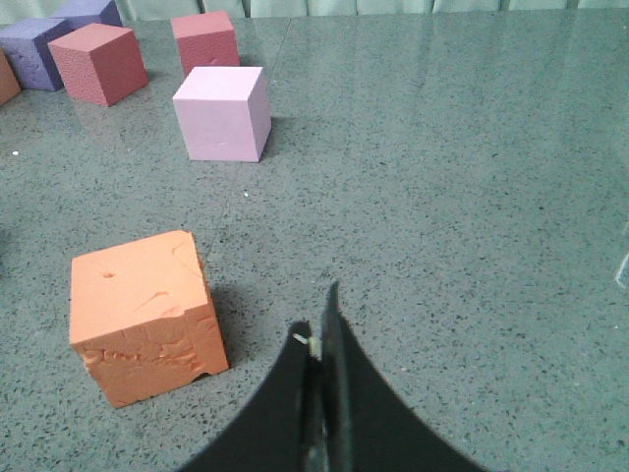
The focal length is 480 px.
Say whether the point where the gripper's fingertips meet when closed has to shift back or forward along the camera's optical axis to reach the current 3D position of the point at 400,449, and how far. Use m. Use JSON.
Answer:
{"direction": "back", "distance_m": 0.051}

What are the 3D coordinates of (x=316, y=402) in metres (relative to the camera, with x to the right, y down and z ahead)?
(0.001, 0.035, 0.095)

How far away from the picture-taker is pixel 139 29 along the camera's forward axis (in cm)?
68.2

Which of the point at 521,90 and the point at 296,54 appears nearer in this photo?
the point at 521,90

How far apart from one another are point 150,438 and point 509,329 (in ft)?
0.672

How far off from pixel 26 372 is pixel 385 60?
468mm

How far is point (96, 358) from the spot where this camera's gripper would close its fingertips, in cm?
15.8

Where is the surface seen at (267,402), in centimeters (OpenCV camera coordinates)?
(-0.7, 2.9, 7.9)

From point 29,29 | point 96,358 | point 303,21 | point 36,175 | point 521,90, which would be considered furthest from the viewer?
point 303,21

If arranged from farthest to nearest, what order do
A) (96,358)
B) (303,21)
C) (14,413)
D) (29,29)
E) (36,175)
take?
(303,21), (29,29), (36,175), (14,413), (96,358)

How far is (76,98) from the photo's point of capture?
20.91 inches

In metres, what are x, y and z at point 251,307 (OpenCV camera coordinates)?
(-0.038, 0.052, 0.305)

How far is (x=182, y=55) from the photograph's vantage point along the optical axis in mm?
502

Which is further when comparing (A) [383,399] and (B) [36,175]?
(B) [36,175]

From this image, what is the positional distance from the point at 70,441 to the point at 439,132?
36.5 centimetres

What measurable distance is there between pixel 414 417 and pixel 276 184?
333 mm

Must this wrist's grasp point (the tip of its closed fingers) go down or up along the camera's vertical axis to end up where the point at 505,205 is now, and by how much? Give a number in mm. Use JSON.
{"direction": "up", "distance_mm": 47}

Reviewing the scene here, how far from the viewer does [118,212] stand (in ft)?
1.253

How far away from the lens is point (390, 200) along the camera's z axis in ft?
1.232

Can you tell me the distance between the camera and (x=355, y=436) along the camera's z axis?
2.71 inches

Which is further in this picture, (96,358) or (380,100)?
(380,100)

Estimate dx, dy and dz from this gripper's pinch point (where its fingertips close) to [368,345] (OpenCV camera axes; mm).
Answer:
(30, 38, 163)

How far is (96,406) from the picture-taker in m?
0.262

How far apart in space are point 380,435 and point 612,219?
34.6cm

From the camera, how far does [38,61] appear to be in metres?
0.526

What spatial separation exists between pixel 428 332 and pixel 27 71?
51.3cm

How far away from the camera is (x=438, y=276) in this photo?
1.034 feet
